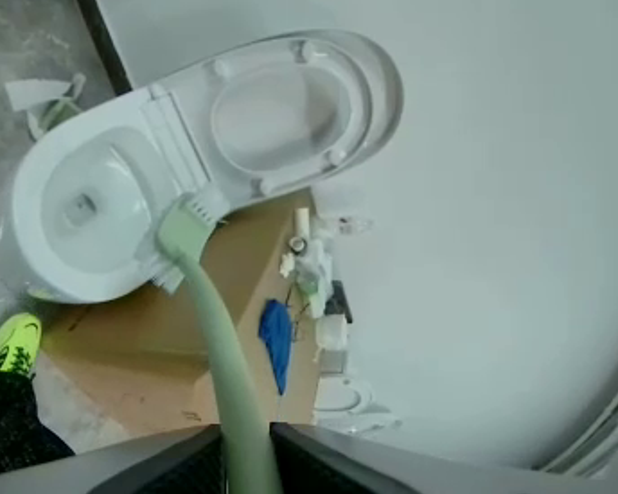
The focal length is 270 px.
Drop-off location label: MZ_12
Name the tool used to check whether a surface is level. A spirit level
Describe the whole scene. A gripper holds a pale green brush with its head against a white toilet whose lid is raised. Beside the toilet is brown cardboard with a blue cloth and assorted small items on it, next to a plain pale wall. Part of a person's leg and a bright yellow-green shoe show at the left edge.
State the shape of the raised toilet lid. An elongated oval
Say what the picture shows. A gripper is using a long-handled, pale green brush at a white toilet, with cardboard and assorted items nearby.
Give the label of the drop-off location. MZ_12
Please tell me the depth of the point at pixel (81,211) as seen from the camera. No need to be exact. About 65 cm from the camera.
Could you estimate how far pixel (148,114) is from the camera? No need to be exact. Roughly 58 cm.
